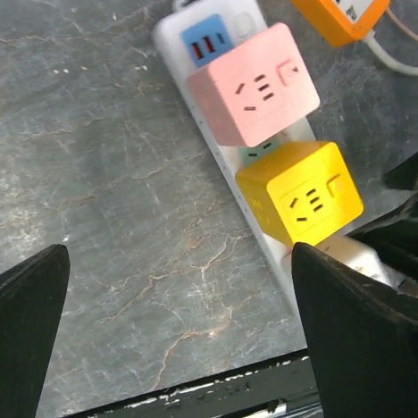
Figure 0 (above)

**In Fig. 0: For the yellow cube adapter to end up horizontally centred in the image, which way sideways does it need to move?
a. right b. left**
b

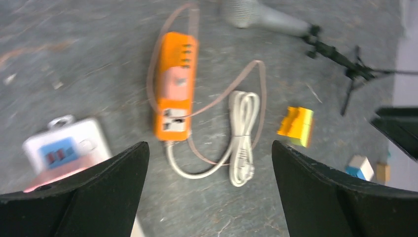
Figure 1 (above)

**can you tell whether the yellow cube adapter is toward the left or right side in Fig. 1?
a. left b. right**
b

